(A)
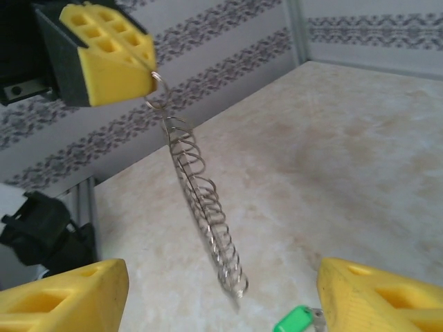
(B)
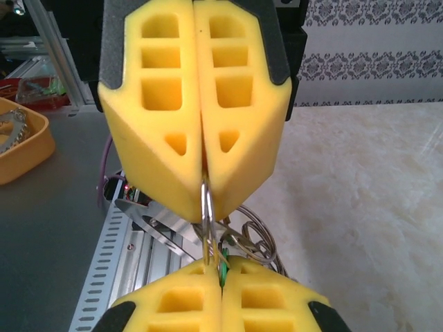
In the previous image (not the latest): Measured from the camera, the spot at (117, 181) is 0.67 metres away.
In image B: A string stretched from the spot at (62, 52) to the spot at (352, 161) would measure 0.67 metres.
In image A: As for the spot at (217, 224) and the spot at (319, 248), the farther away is the spot at (217, 224).
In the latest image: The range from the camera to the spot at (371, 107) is 0.67 metres.
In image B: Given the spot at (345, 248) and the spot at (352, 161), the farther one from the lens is the spot at (352, 161).
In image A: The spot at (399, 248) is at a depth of 0.31 metres.
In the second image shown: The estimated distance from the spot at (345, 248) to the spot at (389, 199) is 0.14 metres.
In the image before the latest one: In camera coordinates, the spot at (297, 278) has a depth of 0.33 metres.
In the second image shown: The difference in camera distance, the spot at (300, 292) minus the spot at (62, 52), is -0.54 metres.
